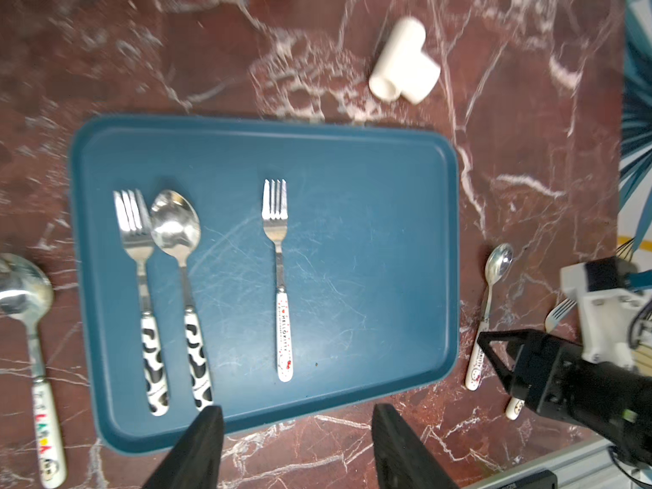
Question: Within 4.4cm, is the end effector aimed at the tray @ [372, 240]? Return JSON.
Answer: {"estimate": false}

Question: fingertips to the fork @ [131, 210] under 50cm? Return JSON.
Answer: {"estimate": true}

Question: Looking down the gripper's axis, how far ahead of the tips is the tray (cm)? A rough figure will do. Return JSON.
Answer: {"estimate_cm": 22}

